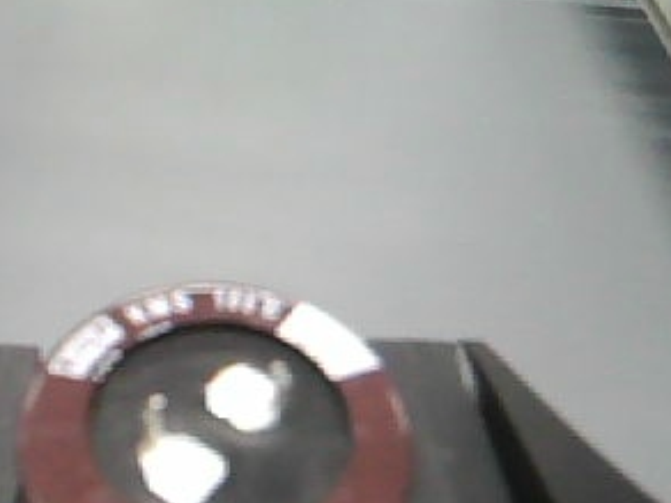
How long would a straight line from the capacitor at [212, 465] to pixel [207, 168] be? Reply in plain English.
My estimate is 1.81 metres.
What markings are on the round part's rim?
White patches and blurry white lettering.
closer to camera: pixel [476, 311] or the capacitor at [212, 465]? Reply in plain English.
The capacitor at [212, 465], it seems.
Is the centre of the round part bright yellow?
No, it's black with shiny spots.
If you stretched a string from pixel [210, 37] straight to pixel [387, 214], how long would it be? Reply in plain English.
I'd say 0.58 metres.
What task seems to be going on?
The gripper seems to be handling a round part above a grey surface.
